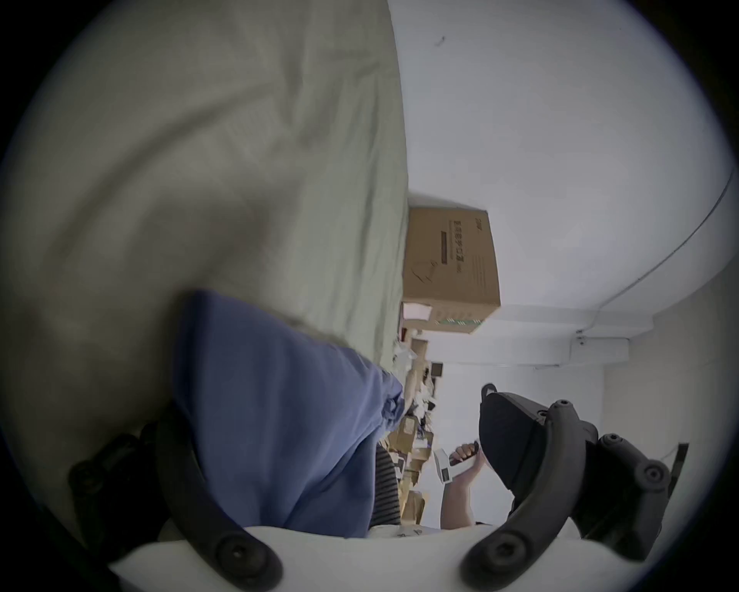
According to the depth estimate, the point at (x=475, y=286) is 976 millimeters from the camera.
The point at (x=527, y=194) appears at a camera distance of 922 millimeters.
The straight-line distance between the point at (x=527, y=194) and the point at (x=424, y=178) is 599 millimeters.
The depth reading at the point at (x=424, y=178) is 1025 millimeters.
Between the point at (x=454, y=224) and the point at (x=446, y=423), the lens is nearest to the point at (x=454, y=224).
